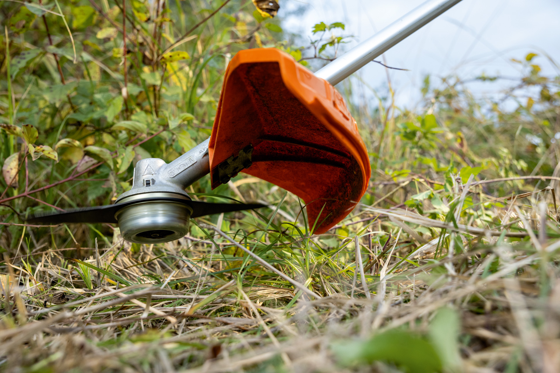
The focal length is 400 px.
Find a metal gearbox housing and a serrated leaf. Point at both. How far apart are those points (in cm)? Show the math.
Metal gearbox housing: at (164, 188), depth ~ 42.7 cm
Serrated leaf: at (131, 126), depth ~ 54.9 cm
Gap in the image plane ~ 11.7 cm
Depth gap = 54.9 - 42.7 = 12.2 cm
Distance = sqrt(gap in the image plane**2 + depth gap**2) = sqrt(11.7**2 + 12.2**2) = 16.9 cm
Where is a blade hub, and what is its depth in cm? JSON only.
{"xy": [154, 221], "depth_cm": 40.5}
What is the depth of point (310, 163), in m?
0.495
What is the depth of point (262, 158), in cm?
49.0
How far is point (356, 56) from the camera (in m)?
0.468
